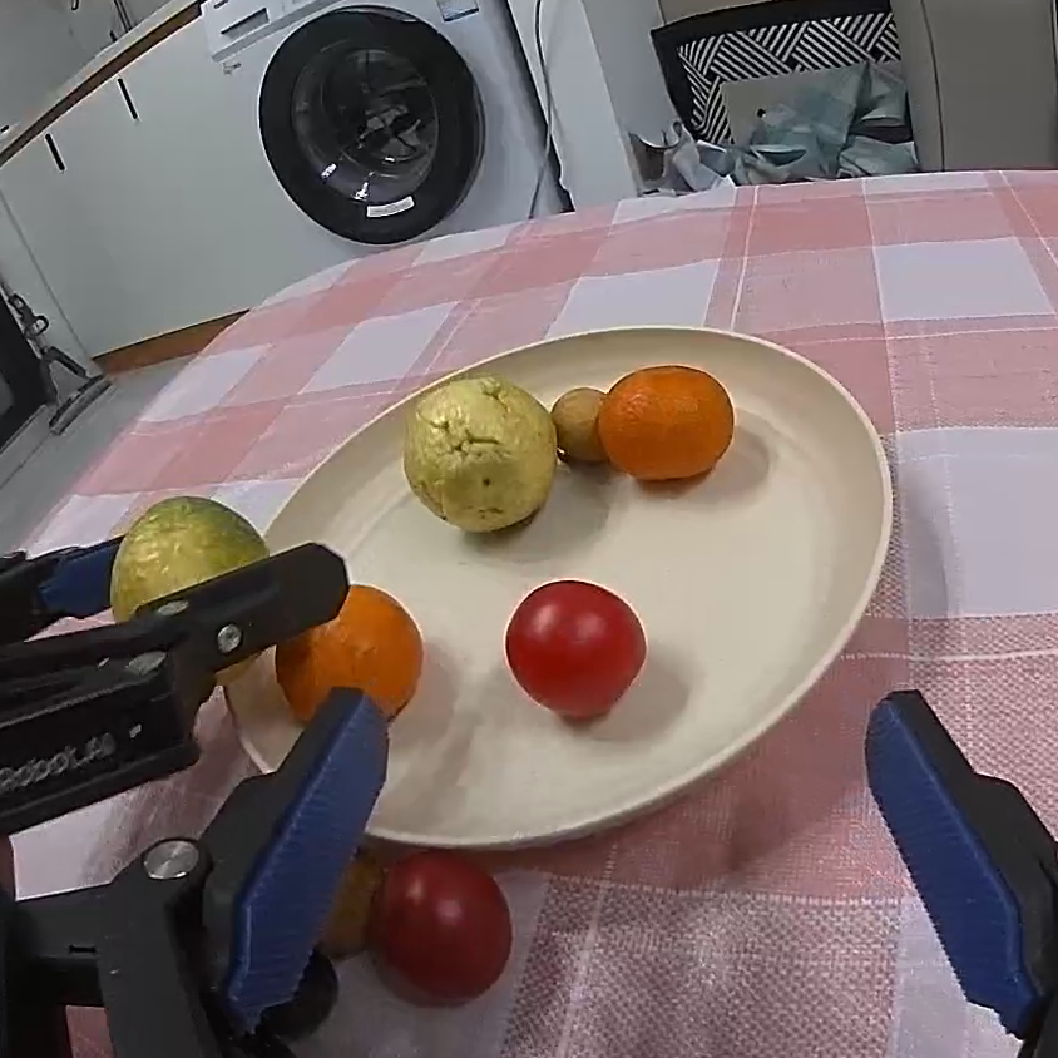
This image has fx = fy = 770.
the red tomato @ column 573, row 636 range from camera (metres)	0.169
the red tomato @ column 573, row 636 measured width (metres)	0.031
the cream plate range from camera (metres)	0.206
greater camera distance (the small brown fruit @ column 579, row 409, the washing machine)	washing machine
